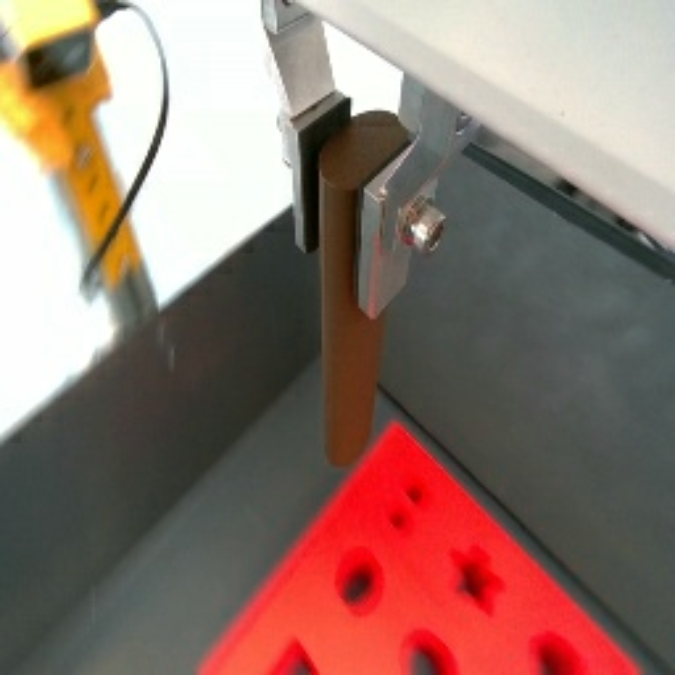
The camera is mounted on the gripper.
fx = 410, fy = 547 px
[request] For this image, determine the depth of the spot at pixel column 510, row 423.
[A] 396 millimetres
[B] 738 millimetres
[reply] [A] 396 millimetres
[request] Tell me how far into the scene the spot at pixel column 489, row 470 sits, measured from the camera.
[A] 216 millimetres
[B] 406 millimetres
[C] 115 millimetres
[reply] [B] 406 millimetres
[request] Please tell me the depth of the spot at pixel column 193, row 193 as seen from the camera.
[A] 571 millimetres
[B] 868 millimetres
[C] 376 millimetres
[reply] [C] 376 millimetres
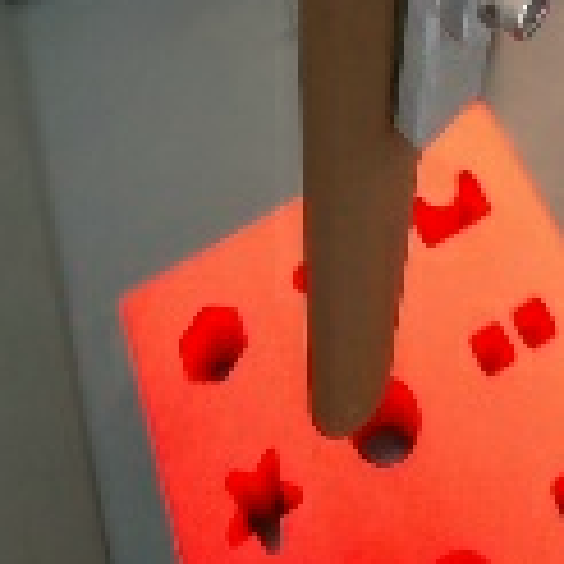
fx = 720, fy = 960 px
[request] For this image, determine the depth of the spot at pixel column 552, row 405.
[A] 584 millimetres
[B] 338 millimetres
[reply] [B] 338 millimetres
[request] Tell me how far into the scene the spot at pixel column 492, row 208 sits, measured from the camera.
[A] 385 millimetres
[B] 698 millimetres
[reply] [A] 385 millimetres
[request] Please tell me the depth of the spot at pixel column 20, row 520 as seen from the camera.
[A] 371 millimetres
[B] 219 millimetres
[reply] [A] 371 millimetres
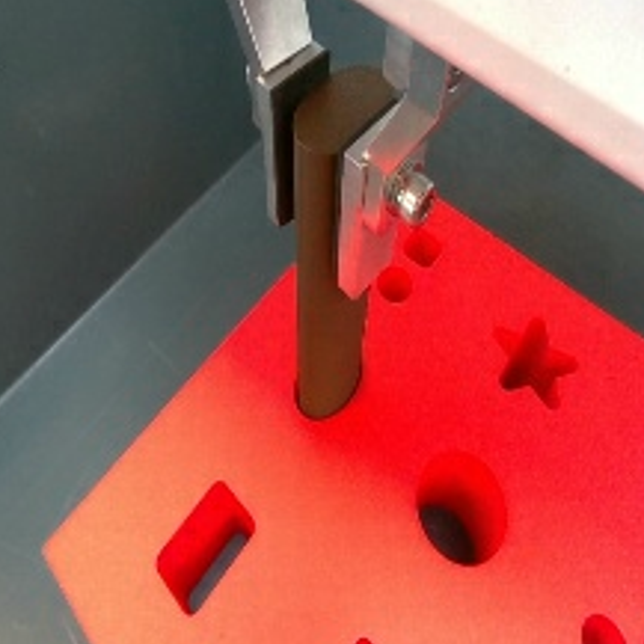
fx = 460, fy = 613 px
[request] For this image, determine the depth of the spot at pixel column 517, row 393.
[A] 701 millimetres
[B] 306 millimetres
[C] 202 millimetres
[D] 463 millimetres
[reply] [C] 202 millimetres
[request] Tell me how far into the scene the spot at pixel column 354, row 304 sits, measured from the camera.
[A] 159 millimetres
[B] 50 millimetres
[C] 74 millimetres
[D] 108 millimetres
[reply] [A] 159 millimetres
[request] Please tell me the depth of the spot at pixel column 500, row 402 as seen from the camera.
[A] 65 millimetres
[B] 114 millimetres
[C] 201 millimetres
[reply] [C] 201 millimetres
